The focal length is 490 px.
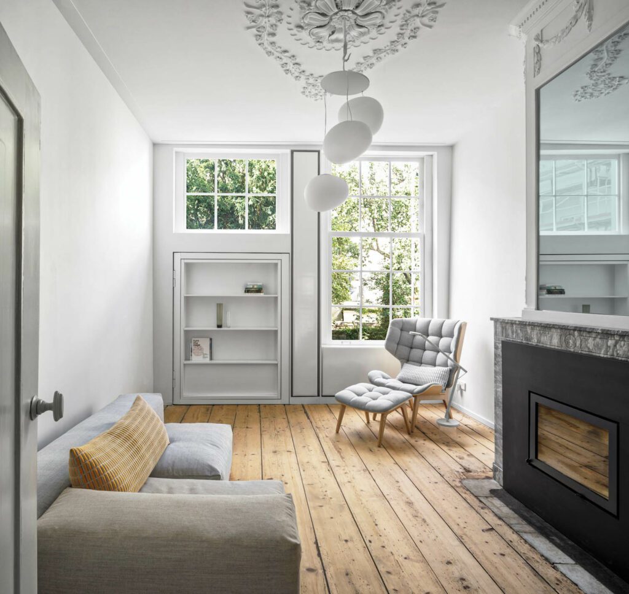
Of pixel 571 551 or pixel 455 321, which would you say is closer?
pixel 571 551

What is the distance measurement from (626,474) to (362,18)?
2642 mm

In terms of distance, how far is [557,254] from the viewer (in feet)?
8.41

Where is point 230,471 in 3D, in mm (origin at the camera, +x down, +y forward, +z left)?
(1064, 3002, 514)

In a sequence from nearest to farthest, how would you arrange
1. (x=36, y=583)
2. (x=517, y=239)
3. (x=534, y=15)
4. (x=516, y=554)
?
(x=36, y=583)
(x=516, y=554)
(x=534, y=15)
(x=517, y=239)

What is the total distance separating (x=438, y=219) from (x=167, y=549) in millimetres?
4622

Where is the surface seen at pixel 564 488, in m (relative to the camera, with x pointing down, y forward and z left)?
(0.95, 2.43, -1.23)

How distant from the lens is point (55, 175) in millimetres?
2629

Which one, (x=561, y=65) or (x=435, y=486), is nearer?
(x=561, y=65)

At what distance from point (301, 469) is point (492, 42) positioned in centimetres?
307

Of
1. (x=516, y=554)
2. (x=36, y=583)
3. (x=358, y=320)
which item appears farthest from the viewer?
(x=358, y=320)

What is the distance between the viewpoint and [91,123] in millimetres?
3232

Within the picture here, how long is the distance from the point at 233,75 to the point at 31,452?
3.19m

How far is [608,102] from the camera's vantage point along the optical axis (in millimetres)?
2133

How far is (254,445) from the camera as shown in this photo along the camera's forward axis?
390 cm

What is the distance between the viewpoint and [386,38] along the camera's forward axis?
10.1 ft

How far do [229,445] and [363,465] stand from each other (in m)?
1.07

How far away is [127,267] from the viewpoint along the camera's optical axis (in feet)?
13.9

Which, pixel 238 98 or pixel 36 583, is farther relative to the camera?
pixel 238 98

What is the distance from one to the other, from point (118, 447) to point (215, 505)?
2.19 feet

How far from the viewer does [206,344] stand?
17.6 ft

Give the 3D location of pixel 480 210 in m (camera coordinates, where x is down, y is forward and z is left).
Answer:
(-0.82, 4.64, -1.56)

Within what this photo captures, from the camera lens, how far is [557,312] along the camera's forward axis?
259cm
